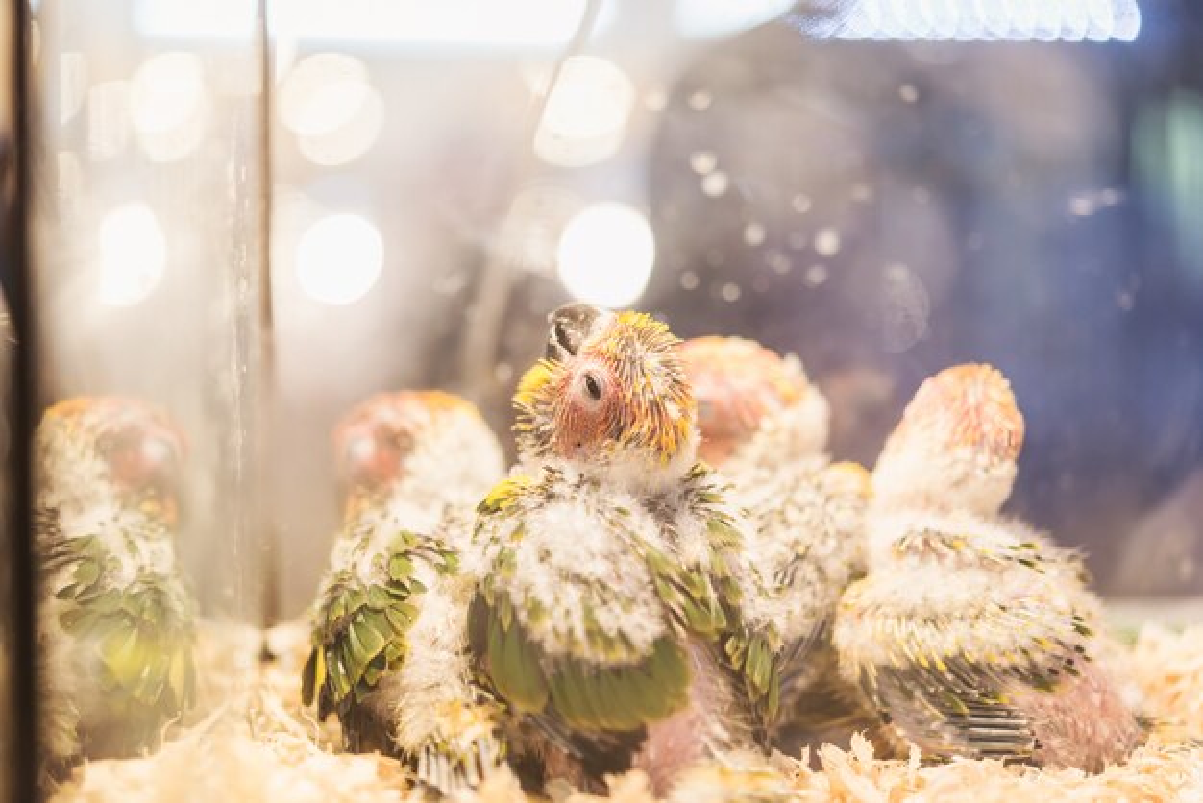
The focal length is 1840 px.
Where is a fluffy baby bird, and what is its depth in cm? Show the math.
Location: (617, 563)
Endpoints: (579, 306), (660, 790)
Size in the image = √((660 − 579)² + (790 − 306)²) = 491 px
Physical size ≈ 12.0 cm
Distance = focal length × physical size / size in the image = 1840 × 12.0 / 491 = 45.0 cm
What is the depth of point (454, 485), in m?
0.484
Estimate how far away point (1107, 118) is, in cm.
50.2
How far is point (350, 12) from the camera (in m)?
0.477
